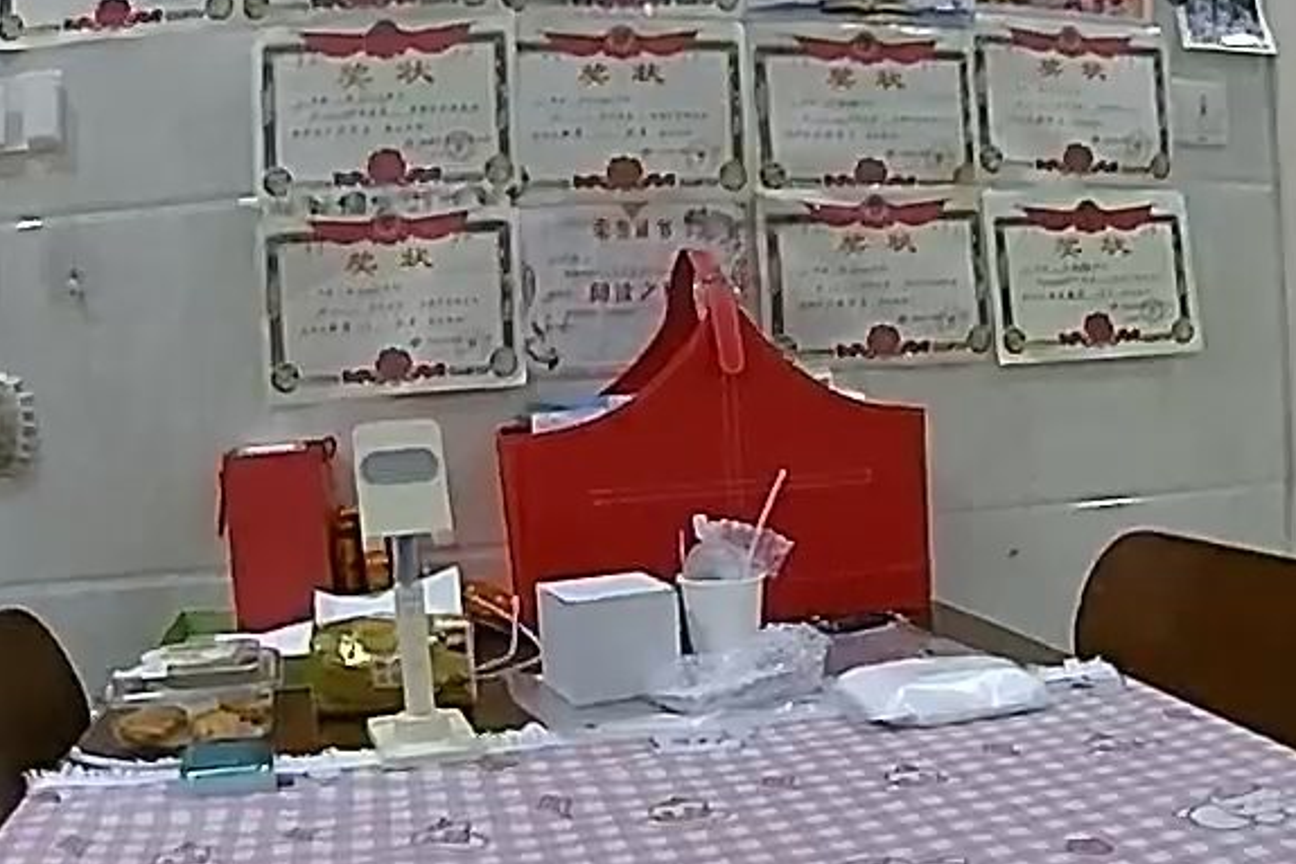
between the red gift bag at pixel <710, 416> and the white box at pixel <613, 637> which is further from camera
red gift bag

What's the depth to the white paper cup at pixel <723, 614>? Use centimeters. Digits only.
114.7

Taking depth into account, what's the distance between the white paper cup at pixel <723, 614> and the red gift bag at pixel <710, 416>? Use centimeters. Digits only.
24.7

